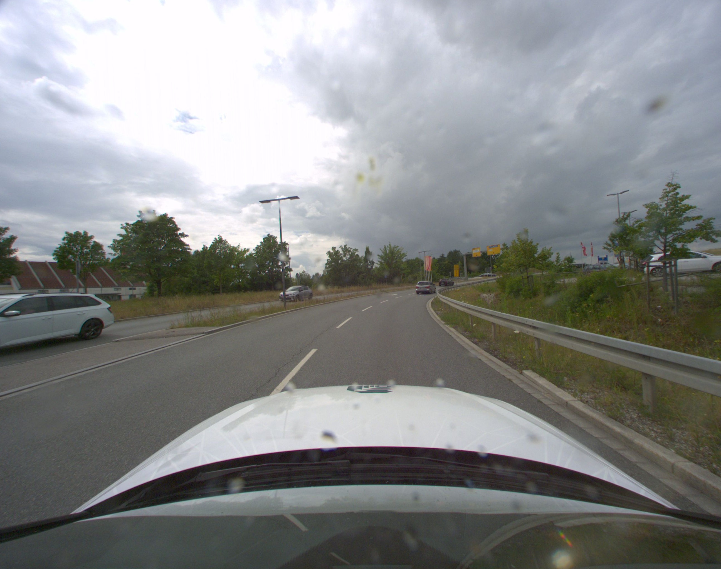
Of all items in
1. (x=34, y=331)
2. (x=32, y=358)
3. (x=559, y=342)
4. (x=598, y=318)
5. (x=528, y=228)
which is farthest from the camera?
(x=528, y=228)

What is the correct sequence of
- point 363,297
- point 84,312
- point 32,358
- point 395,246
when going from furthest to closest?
point 395,246 > point 363,297 > point 84,312 > point 32,358

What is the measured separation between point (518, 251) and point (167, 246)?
128ft

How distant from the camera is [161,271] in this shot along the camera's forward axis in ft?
107

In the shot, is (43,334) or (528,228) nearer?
(43,334)

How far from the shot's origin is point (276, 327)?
372 inches

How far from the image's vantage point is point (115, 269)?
32.1m

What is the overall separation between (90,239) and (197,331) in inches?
1145

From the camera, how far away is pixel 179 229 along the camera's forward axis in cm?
3513

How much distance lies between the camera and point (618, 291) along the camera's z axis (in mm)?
12091

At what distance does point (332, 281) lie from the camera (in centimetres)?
5341

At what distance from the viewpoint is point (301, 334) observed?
27.0ft

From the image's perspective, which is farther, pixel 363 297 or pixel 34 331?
pixel 363 297

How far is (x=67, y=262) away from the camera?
25.0m

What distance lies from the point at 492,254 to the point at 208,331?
62.3m

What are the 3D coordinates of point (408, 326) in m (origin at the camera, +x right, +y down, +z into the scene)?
(1.53, 1.54, 9.58)

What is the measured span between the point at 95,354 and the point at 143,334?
276 cm

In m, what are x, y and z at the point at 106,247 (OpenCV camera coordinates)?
(-30.56, -4.08, 31.86)

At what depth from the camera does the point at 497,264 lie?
99.3 feet

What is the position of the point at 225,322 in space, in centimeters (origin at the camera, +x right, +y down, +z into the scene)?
(-505, 143, 974)

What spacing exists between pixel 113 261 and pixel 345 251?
33.2 m

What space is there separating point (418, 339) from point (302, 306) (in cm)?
1158

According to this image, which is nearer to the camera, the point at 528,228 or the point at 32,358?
the point at 32,358
